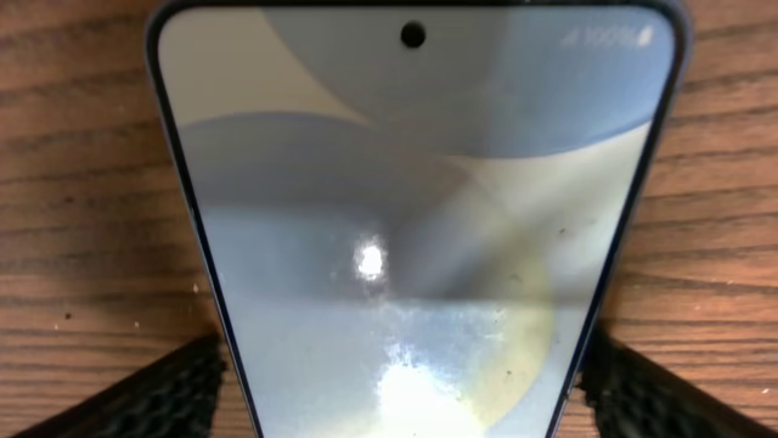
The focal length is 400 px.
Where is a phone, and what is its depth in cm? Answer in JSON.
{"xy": [411, 139], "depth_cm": 6.4}
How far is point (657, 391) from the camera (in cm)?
7.4
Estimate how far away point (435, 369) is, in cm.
9.0
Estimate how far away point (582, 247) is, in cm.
7.5
